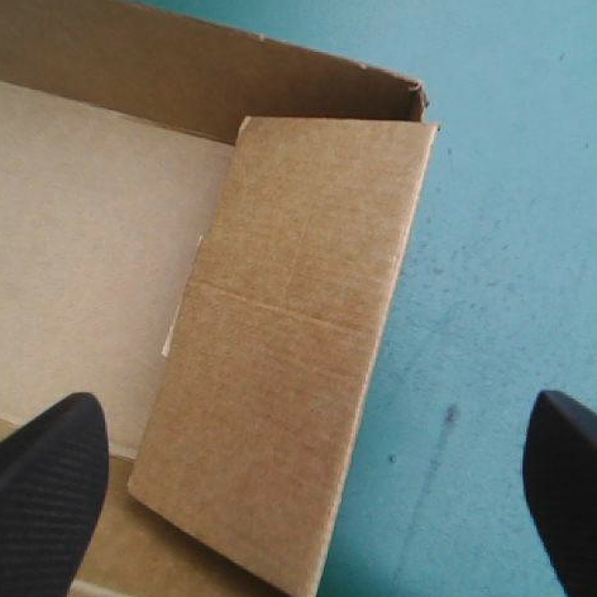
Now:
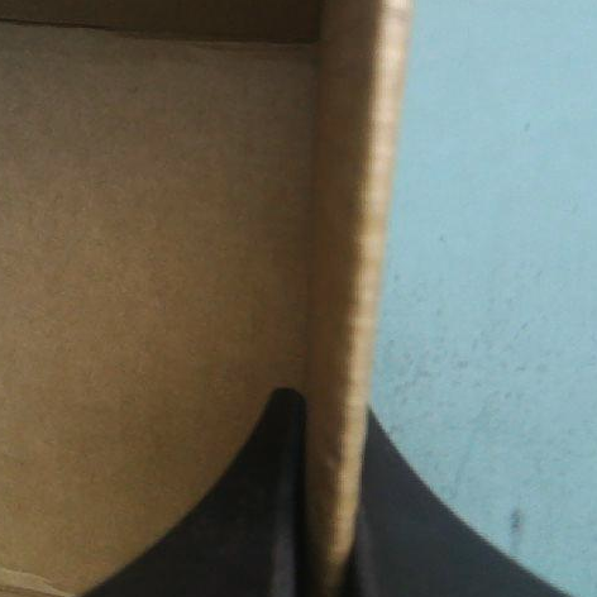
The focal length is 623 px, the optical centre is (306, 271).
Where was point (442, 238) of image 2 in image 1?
[447, 151]
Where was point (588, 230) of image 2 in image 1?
[593, 169]
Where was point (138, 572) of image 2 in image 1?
on the gripper
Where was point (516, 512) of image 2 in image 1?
[452, 408]
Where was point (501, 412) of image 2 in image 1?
[462, 320]
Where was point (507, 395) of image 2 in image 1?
[472, 306]
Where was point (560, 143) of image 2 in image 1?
[590, 78]
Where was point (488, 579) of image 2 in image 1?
on the gripper
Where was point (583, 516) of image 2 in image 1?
[513, 424]
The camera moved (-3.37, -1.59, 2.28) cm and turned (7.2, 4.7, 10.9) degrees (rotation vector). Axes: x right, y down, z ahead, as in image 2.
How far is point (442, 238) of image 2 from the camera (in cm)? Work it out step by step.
Same point in image 1: (447, 151)
Lens distortion: small
With the camera's turn undone = (447, 151) rotated by (-7.2, -4.7, -10.9) degrees = (375, 213)
Disparity in x = 375 - 442 = -67 px
Pixels from centre = 375 - 306 = 69 px
Depth = (focal length * move right - pixels from centre * move ahead) / disparity = (623 * (-3.37) - 69 * 2.28) / (-67) = (-2099.51 - 157.32) / (-67) = -2256.83 / (-67) = 33.7 cm
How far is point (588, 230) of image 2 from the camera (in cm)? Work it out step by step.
Same point in image 1: (593, 169)
Lens distortion: small
With the camera's turn undone = (593, 169) rotated by (-7.2, -4.7, -10.9) degrees = (513, 205)
Disparity in x = 513 - 588 = -75 px
Pixels from centre = 513 - 306 = 207 px
Depth = (focal length * move right - pixels from centre * move ahead) / disparity = (623 * (-3.37) - 207 * 2.28) / (-75) = (-2099.51 - 471.96) / (-75) = -2571.47 / (-75) = 34.3 cm
